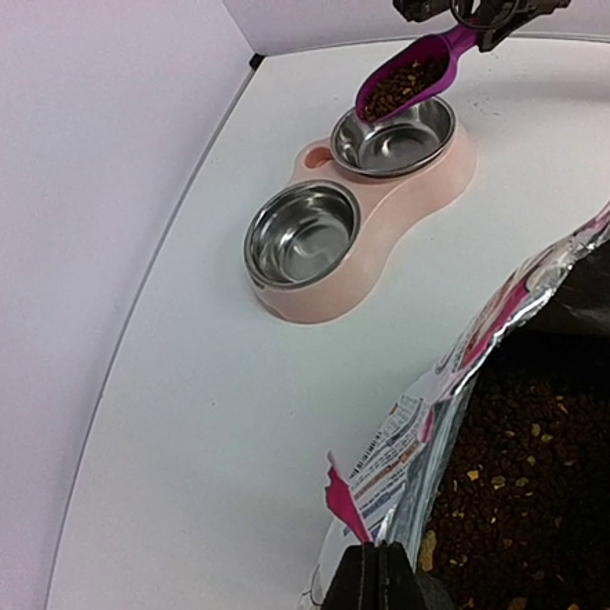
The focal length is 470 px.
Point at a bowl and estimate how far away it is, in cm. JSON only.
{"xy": [391, 148], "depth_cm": 52.3}
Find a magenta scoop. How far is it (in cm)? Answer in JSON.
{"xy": [449, 44], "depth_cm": 38.4}
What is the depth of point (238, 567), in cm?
41.2
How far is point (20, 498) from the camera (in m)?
0.454
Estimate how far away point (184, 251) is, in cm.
60.1
